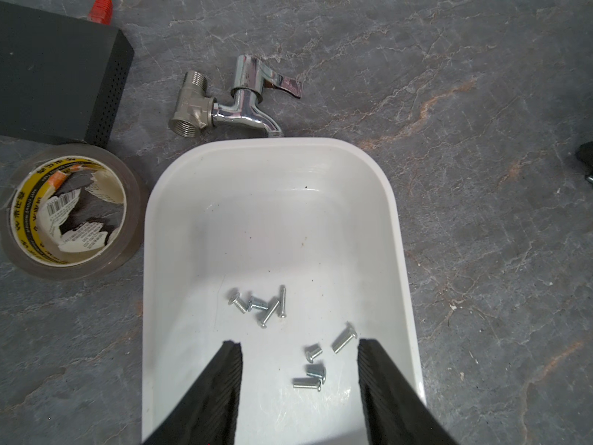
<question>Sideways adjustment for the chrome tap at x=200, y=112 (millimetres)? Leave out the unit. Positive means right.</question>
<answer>-82</answer>
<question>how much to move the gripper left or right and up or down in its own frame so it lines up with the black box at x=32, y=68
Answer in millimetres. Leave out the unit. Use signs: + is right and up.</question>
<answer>[-211, +97]</answer>
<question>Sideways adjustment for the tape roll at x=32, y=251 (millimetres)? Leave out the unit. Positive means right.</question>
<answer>-196</answer>
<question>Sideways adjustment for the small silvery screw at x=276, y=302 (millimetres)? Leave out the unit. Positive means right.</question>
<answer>-16</answer>
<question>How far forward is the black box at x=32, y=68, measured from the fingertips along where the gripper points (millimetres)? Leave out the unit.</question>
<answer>164</answer>
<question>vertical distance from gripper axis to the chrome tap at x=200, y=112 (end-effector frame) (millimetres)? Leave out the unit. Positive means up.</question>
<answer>+66</answer>
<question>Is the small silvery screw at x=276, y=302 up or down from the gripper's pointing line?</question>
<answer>down</answer>
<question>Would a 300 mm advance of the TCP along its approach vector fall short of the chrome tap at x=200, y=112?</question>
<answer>no</answer>
